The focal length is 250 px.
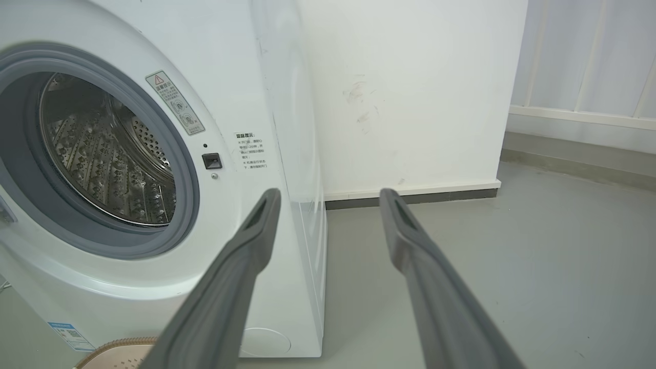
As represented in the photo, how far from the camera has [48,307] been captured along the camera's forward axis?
49.7 centimetres

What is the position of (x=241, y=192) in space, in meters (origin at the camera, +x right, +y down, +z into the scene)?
(-0.116, 0.016, 0.347)

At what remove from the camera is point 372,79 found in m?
0.85

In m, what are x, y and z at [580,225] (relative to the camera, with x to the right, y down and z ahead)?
(0.856, 0.150, 0.816)

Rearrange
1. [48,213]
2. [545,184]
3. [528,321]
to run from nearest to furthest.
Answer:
1. [48,213]
2. [528,321]
3. [545,184]

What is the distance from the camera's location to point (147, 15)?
0.830 feet

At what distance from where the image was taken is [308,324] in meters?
0.48

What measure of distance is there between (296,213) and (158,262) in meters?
0.28

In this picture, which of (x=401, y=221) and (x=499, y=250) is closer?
(x=401, y=221)

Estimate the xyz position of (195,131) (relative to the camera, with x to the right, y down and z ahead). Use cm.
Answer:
(-17.1, -6.5, 32.9)

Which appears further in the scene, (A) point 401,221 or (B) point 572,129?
(B) point 572,129

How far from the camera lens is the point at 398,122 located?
0.92m

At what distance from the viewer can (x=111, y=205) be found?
61.1cm

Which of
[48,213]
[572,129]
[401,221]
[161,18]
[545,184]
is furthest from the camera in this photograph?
[572,129]

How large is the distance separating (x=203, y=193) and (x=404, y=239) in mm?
357

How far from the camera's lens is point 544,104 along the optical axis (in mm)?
1233

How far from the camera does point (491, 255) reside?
0.76m

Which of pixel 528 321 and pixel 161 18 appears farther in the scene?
pixel 528 321

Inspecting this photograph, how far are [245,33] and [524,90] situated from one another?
151.5 centimetres

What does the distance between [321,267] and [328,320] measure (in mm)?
137

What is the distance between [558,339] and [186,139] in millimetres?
821

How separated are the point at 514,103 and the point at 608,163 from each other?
0.49 m

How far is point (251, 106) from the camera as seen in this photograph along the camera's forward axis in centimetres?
29.2
